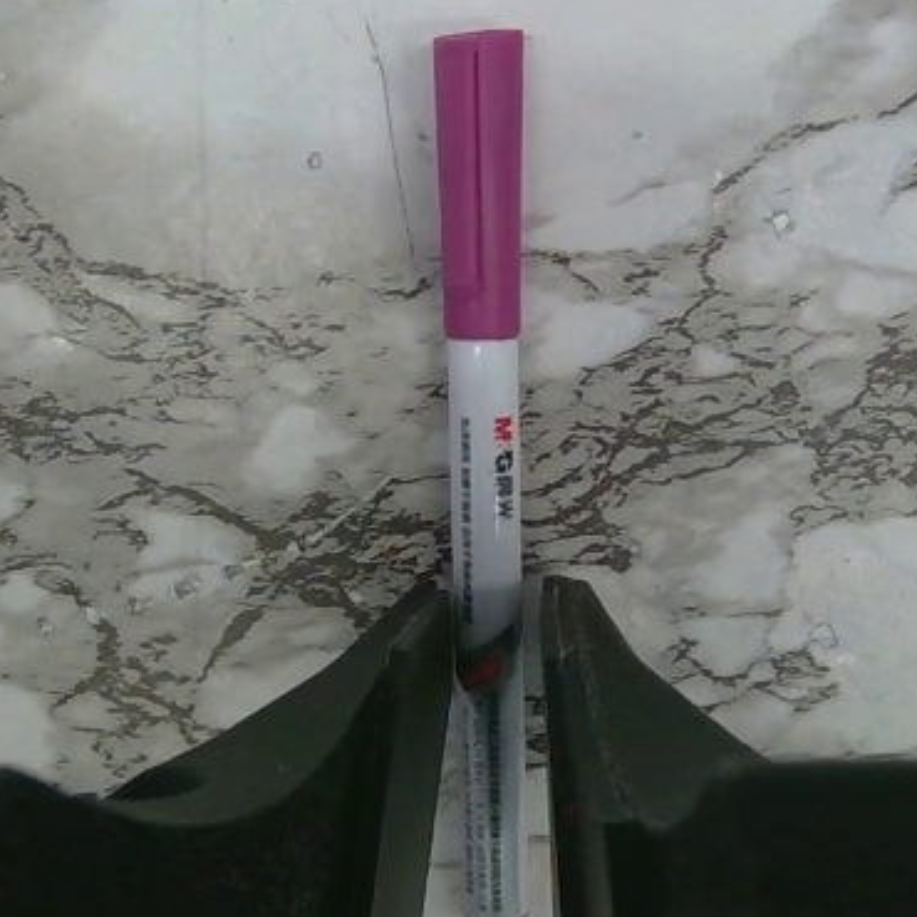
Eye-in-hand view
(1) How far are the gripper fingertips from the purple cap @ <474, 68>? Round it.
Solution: 0.08m.
